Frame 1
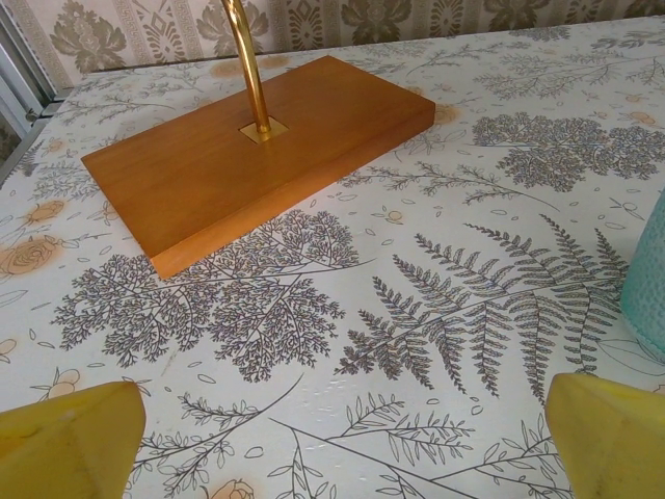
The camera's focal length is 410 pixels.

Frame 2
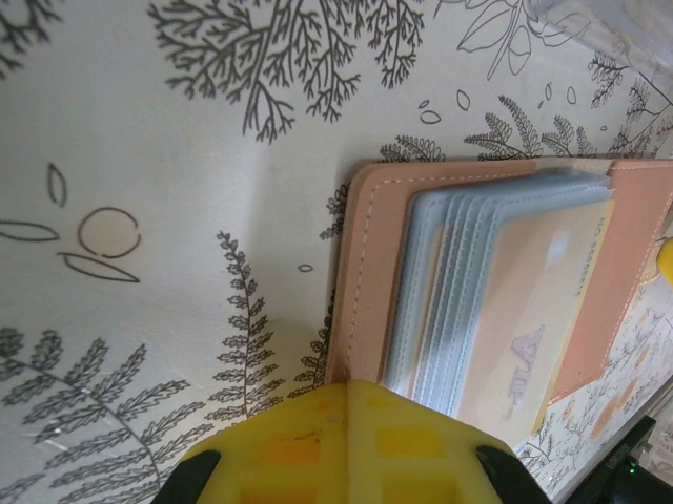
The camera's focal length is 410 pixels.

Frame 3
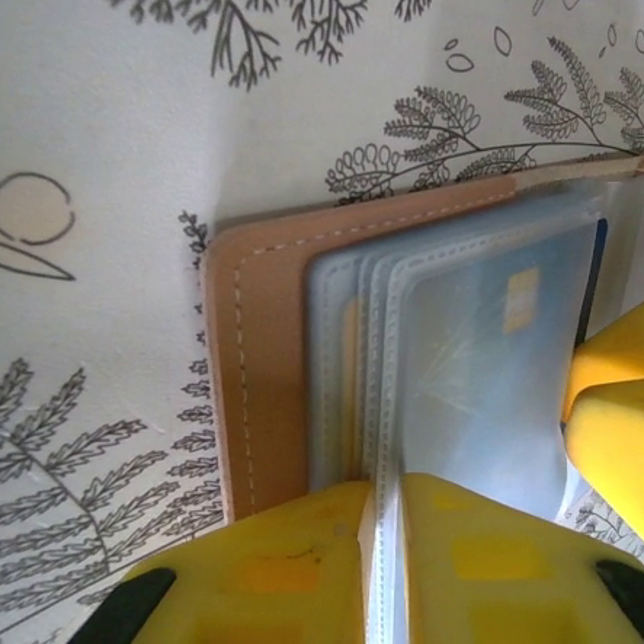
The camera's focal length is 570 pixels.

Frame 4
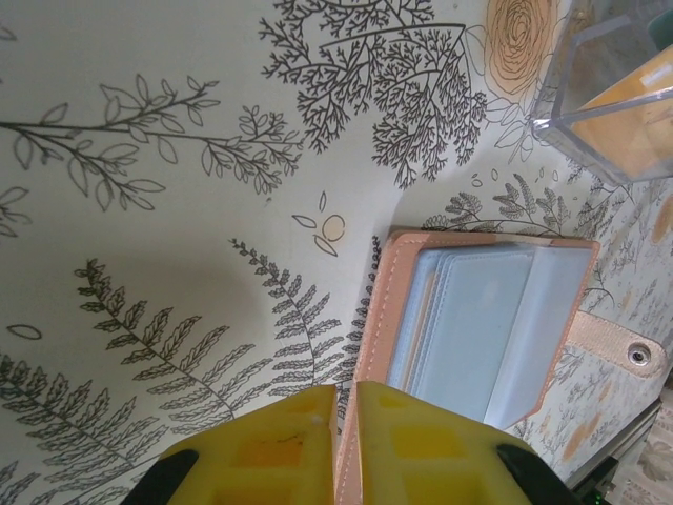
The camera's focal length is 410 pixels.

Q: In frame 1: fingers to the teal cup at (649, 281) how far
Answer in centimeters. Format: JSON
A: {"estimate_cm": 13.5}
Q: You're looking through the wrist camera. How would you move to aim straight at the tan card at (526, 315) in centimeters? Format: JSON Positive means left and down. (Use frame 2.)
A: {"left_cm": -5.0, "down_cm": -0.7}
